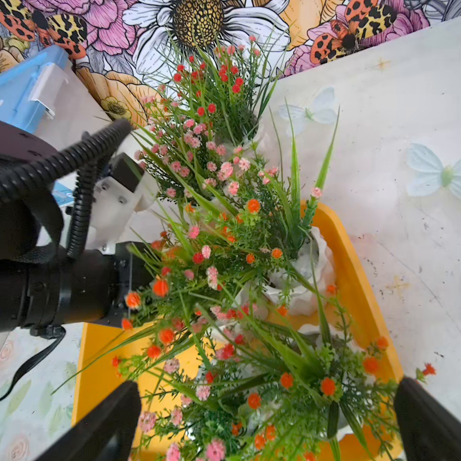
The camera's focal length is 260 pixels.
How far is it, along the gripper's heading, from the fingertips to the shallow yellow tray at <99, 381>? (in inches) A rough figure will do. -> approx. 7 inches
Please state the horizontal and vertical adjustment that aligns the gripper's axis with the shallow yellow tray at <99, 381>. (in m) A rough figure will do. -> left by 0.22 meters and down by 0.23 meters
